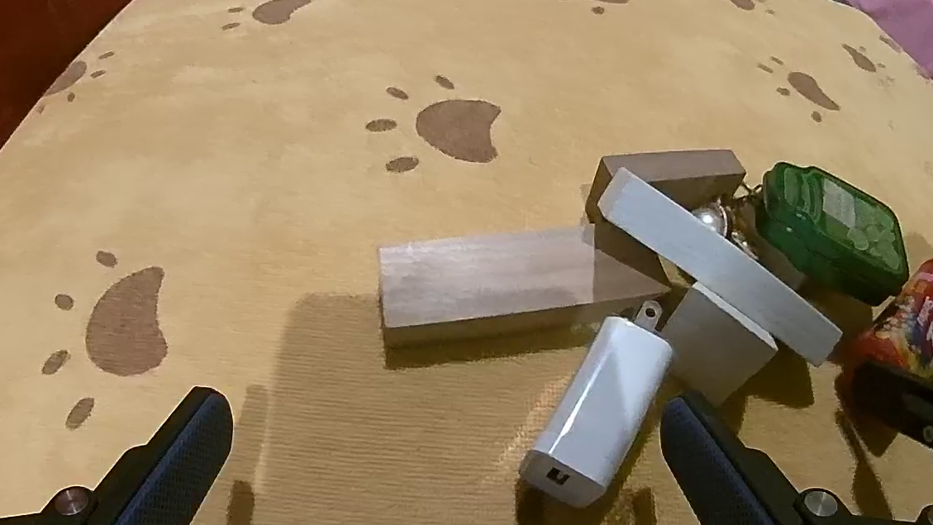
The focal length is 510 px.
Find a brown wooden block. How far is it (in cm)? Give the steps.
Location: (555, 278)
Opposite edges: (517, 233), (528, 330)
Apparent size = sqrt((528 - 517)**2 + (330 - 233)**2) = 98 px
Actual size ~ 3.1 cm
Distance = focal length * actual size / apparent size = 510 * 3.1 / 98 = 16.1 cm
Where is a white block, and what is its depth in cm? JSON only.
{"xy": [642, 211], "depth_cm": 13.4}
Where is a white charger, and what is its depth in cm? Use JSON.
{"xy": [573, 461], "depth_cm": 10.4}
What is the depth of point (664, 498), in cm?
12.2
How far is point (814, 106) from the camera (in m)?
0.25
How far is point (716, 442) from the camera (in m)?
0.08
